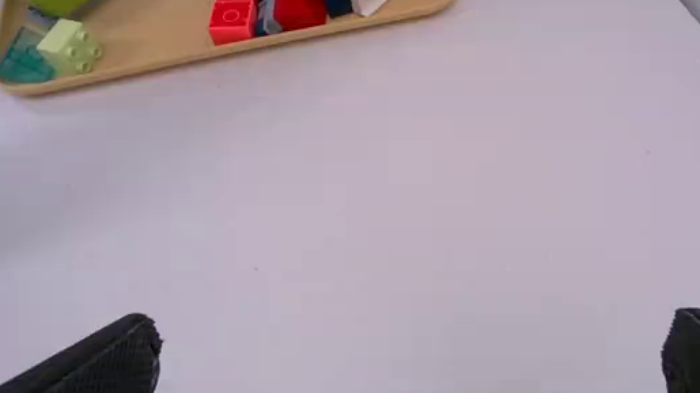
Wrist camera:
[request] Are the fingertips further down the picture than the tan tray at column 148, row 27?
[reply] yes
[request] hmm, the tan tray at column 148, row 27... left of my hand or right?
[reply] left
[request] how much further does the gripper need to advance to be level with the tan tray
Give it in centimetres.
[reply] 37.2 centimeters
